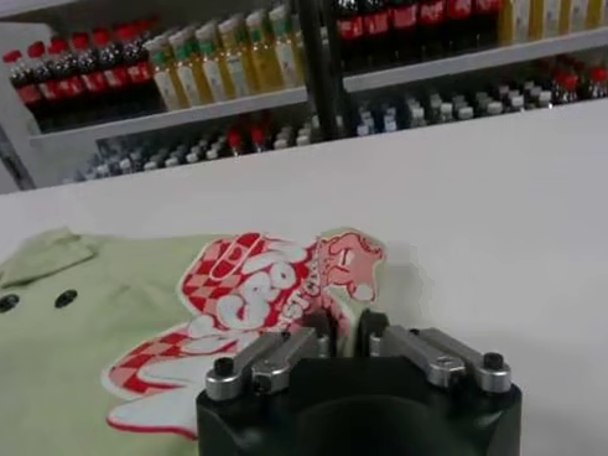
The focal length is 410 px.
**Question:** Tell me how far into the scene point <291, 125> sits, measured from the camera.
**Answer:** 1.377 m

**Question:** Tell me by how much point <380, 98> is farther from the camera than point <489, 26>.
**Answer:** 0.296 m

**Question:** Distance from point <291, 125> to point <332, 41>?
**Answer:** 0.340 m

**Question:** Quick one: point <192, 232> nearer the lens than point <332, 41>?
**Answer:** Yes

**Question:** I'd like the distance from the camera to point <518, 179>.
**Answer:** 0.321 m

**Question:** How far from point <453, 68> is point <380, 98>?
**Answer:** 0.318 m

